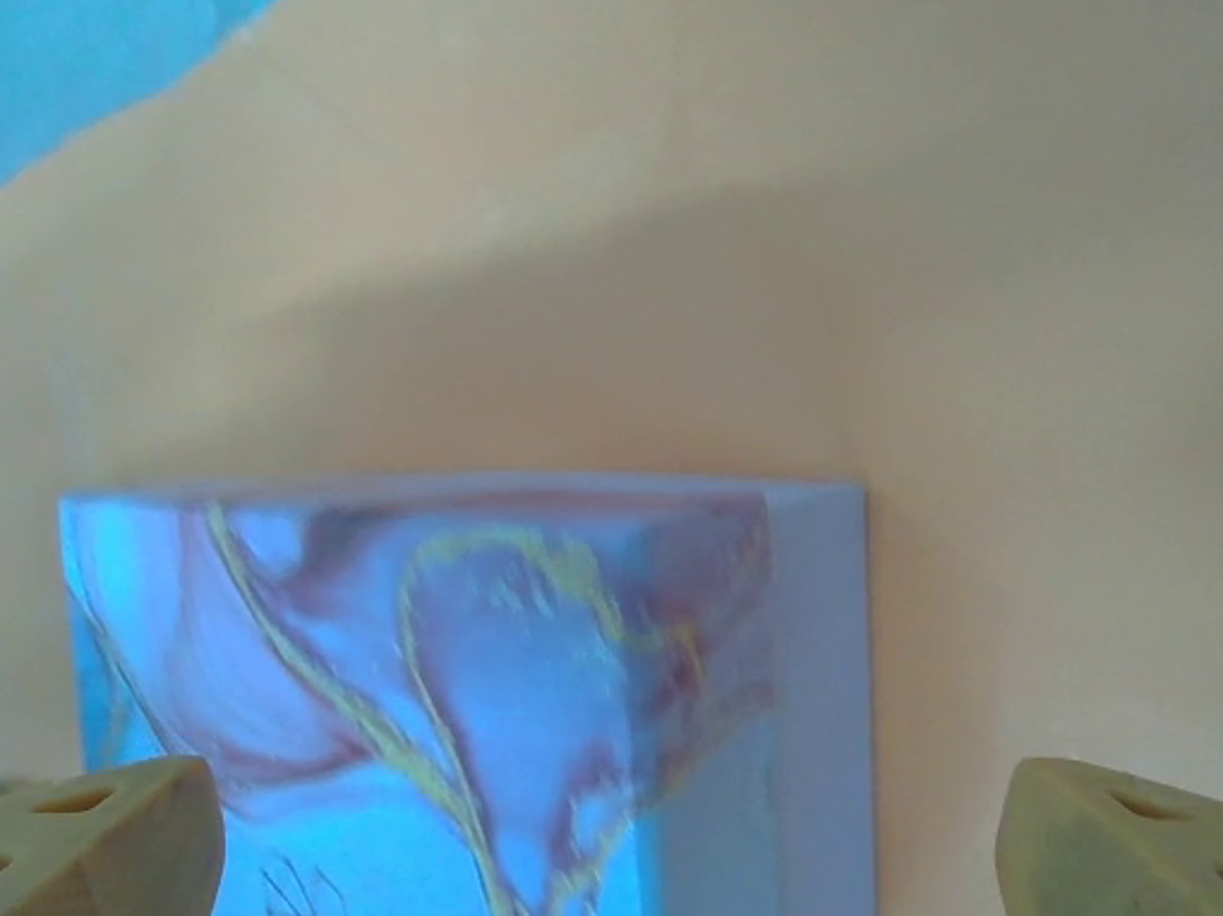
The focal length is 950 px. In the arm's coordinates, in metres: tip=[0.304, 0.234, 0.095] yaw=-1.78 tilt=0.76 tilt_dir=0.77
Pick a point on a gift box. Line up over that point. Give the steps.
Gift box: at (531, 730)
Going straight down, the gripper lands at: (914, 636)
Error right in the picture ≈ -0.022 m
Error up in the picture ≈ -0.002 m
Picture right, in the arm's axes = (cos(yaw), sin(yaw)) = (cos(-1.78), sin(-1.78)) = (-0.208, -0.978)
Picture up, in the arm's axes = (-sin(yaw), cos(yaw)) = (0.978, -0.208)
Move = error right × picture right + error up × picture up = -0.022 × (-0.208, -0.978) + (-0.002) × (0.978, -0.208) = (0.003, 0.022) m
New position = tip + move = (0.304, 0.234) + (0.003, 0.022) = (0.307, 0.256) m
Length of the move = √(0.003² + 0.022²) = 0.022 m
Already lined up (within 0.02 m)? 0.022 ≥ 0.02, so no
